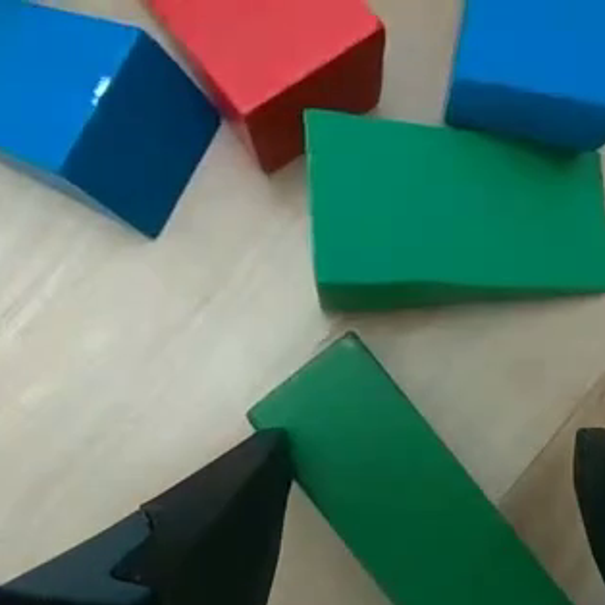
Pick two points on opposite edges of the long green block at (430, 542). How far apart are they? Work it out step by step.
True span ≈ 2.2 cm
Edges: (379, 584), (486, 499)
Span in the image = √((486 - 379)² + (584 - 499)²) = 137 px
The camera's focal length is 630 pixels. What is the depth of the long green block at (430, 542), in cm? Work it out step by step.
Depth = focal length × true span / span in the image = 630 × 2.2 / 137 = 10.1 cm
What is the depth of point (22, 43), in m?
0.106
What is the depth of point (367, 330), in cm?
11.9
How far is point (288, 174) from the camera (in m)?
0.122
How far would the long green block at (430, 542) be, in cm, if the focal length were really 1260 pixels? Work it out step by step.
Depth = focal length × true span / span in the image = 1260 × 2.2 / 137 = 20.2 cm
